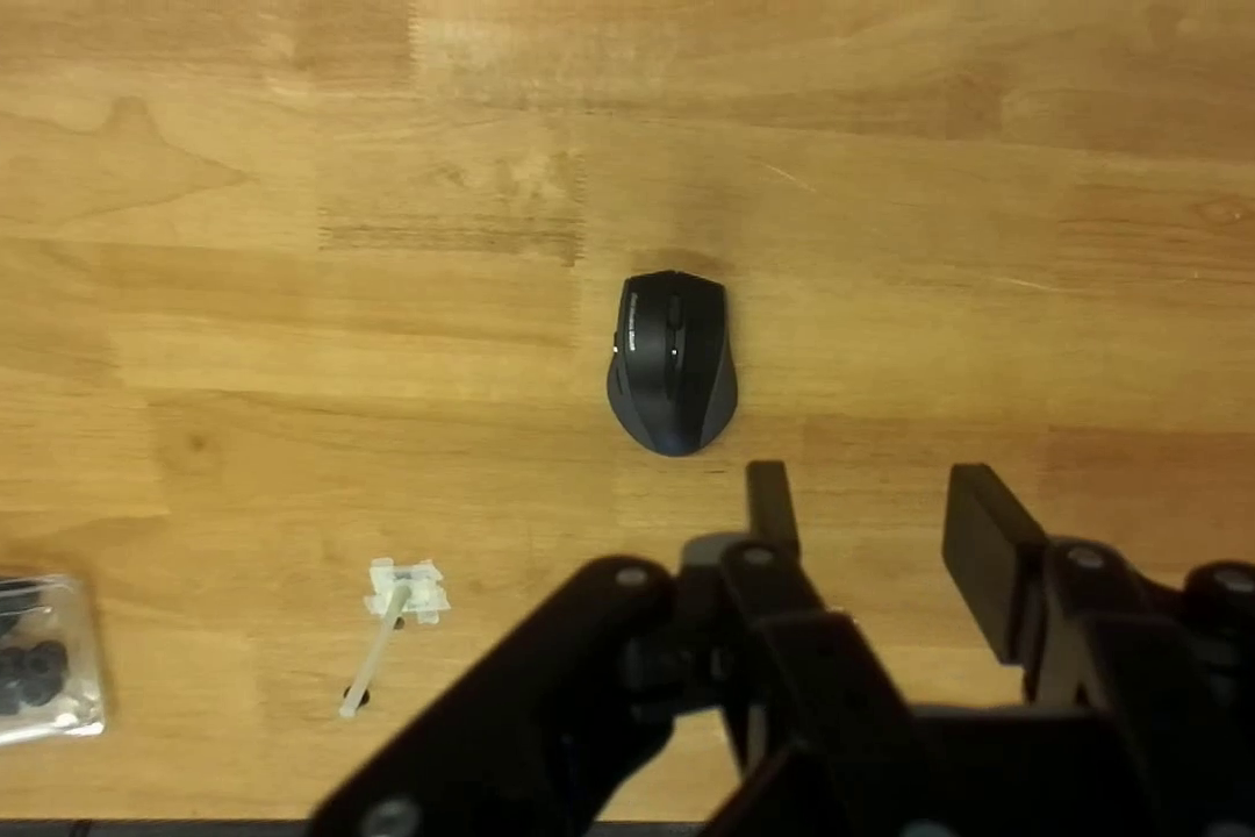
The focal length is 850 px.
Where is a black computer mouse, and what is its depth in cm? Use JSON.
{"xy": [669, 370], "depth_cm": 45.0}
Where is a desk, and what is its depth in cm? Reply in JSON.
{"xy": [1183, 360], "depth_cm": 49.1}
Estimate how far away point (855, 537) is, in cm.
51.9
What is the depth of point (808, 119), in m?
0.436
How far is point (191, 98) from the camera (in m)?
0.416
